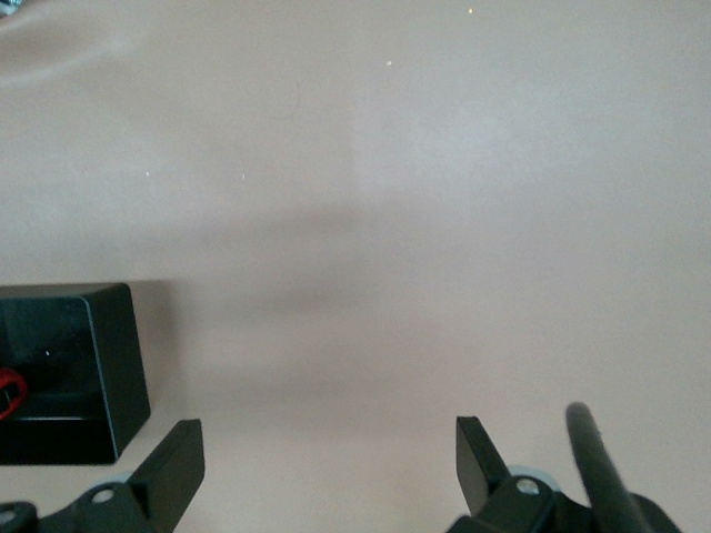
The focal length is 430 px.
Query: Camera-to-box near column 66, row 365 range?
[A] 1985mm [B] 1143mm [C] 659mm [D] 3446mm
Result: C
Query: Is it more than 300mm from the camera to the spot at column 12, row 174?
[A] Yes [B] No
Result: A
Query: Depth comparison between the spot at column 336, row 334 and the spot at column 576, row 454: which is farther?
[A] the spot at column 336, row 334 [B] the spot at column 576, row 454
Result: A
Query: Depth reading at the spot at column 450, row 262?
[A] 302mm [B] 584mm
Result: B
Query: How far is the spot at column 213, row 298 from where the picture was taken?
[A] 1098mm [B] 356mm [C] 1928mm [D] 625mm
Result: D
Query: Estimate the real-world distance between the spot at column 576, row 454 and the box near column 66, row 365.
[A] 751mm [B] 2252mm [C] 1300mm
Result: A
